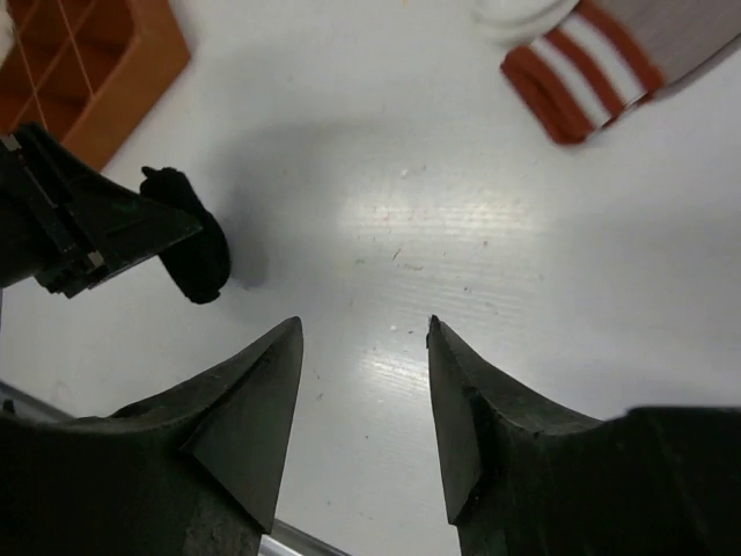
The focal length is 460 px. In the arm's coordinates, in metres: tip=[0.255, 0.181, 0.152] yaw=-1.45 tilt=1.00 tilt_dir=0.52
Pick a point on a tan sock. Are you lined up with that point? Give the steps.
Tan sock: pixel (618, 51)
Where the gripper would land if lowered vertically: (500, 308)
Gap right in the image ≈ 0.066 m
Gap up in the image ≈ 0.133 m
Image right, in the arm's axes = (cos(yaw), sin(yaw)) = (cos(-1.45), sin(-1.45)) = (0.121, -0.993)
Image up, in the arm's axes = (-sin(yaw), cos(yaw)) = (0.993, 0.121)
Move = gap right × image right + gap up × image up = 0.066 × (0.121, -0.993) + 0.133 × (0.993, 0.121) = (0.140, -0.049) m
New position = tip + move = (0.255, 0.181) + (0.140, -0.049) = (0.395, 0.132) m
Distance to move = √(0.140² + (-0.049)²) = 0.148 m
Lined up (within 0.02 m)? 0.148 ≥ 0.02, so no
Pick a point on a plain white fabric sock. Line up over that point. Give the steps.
Plain white fabric sock: pixel (511, 22)
Where the gripper would land if lowered vertically: (500, 308)
Gap right in the image ≈ 0.010 m
Gap up in the image ≈ 0.166 m
Image right, in the arm's axes = (cos(yaw), sin(yaw)) = (cos(-1.45), sin(-1.45)) = (0.121, -0.993)
Image up, in the arm's axes = (-sin(yaw), cos(yaw)) = (0.993, 0.121)
Move = gap right × image right + gap up × image up = 0.010 × (0.121, -0.993) + 0.166 × (0.993, 0.121) = (0.166, 0.010) m
New position = tip + move = (0.255, 0.181) + (0.166, 0.010) = (0.421, 0.191) m
Distance to move = √(0.166² + 0.010²) = 0.166 m
Already lined up (within 0.02 m)? 0.166 ≥ 0.02, so no
